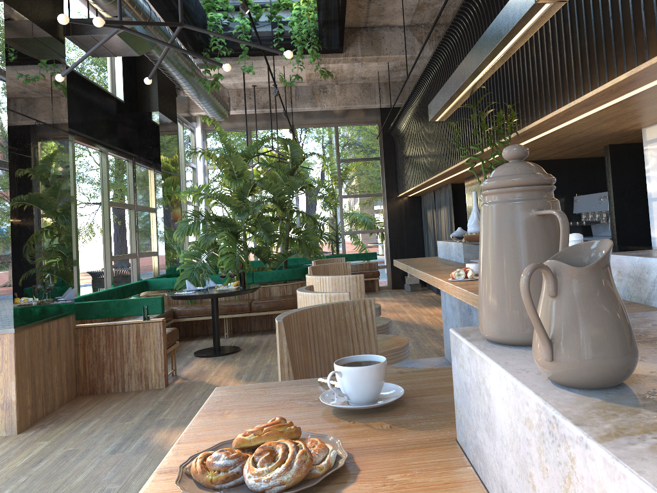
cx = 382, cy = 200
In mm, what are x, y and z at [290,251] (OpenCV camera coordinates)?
(-1424, 786, 8773)

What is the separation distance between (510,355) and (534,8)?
2.36 m

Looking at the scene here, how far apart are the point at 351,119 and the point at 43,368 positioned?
9.00 metres

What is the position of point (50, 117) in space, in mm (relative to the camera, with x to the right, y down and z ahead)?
(-2933, -733, 5023)

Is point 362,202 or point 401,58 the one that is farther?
point 362,202

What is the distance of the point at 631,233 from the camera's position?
18.3ft

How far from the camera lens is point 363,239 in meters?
12.8

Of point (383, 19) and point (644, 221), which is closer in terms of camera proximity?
point (644, 221)

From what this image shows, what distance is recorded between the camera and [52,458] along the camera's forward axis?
370 cm

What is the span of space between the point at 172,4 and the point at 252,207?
10.1ft

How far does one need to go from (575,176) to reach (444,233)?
3.76 m

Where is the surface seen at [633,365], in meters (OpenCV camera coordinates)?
(0.20, 0.13, 0.46)

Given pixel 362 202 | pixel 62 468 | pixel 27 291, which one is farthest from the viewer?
pixel 362 202

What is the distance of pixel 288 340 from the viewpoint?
5.17 ft

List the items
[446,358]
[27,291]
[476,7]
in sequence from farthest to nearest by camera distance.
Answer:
[476,7]
[446,358]
[27,291]

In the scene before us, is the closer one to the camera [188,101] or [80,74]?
[80,74]

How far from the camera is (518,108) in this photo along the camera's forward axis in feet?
15.3

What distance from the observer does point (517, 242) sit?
2.11 ft

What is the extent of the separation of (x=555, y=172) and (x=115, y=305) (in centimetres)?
490

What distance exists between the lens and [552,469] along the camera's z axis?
0.43 metres

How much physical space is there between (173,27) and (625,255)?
671 centimetres

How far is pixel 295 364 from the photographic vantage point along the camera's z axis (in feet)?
5.27

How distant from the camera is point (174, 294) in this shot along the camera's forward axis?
6552 mm
